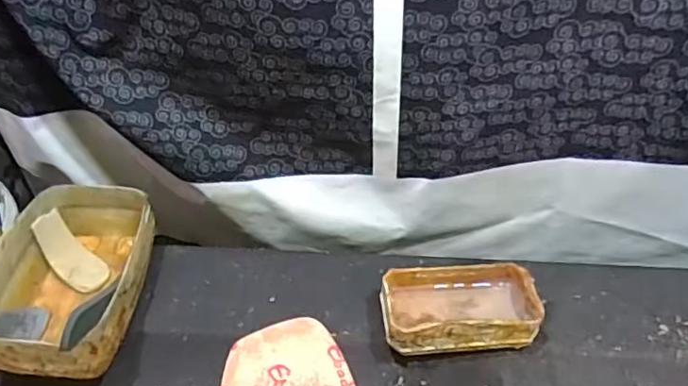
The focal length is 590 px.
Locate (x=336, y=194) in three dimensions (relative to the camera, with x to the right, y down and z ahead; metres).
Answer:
(-0.011, 0.003, 0.751)

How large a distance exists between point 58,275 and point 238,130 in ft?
0.876

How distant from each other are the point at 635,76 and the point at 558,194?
0.606 feet

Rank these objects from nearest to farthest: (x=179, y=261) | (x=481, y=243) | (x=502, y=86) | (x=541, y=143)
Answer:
(x=179, y=261), (x=502, y=86), (x=541, y=143), (x=481, y=243)

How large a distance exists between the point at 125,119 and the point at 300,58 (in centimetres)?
22.0

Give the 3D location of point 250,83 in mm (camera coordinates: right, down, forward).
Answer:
(-105, -122, 655)

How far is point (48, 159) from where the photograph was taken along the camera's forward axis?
0.762 m

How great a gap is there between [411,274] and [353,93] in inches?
8.99

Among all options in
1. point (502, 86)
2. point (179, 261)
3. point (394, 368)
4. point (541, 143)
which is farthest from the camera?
point (541, 143)

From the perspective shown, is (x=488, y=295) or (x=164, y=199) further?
(x=164, y=199)

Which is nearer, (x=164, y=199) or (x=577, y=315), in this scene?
(x=577, y=315)

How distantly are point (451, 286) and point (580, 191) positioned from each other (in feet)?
1.116

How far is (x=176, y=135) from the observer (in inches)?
27.17

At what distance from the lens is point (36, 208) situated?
1.811 ft

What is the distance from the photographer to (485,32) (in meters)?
0.608

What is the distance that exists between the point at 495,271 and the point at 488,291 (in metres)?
0.019

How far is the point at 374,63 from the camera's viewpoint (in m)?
0.628

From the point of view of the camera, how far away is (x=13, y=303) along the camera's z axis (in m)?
0.518

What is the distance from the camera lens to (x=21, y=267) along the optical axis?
53.0cm

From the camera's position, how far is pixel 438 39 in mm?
607

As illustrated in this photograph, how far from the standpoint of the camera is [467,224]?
0.808 metres

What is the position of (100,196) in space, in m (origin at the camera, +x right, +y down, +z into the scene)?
(-0.245, 0.004, 0.576)

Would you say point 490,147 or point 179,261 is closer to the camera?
point 179,261
